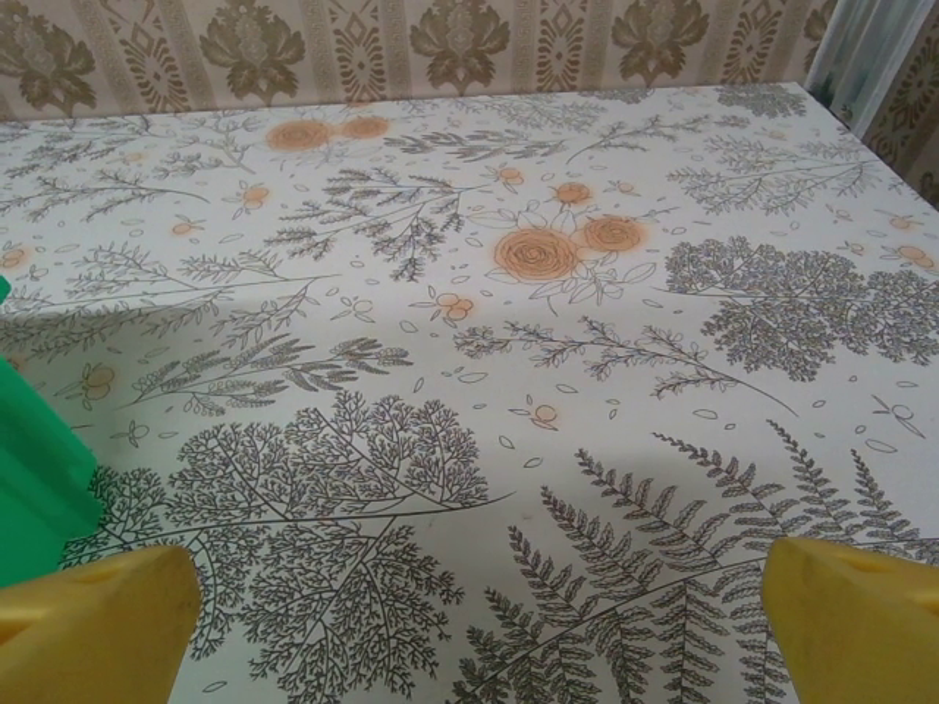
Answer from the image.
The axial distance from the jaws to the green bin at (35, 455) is 59 mm.
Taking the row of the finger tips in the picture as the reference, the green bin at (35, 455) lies above it.
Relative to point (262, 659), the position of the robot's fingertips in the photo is higher.
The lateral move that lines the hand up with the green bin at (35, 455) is 120 mm left.
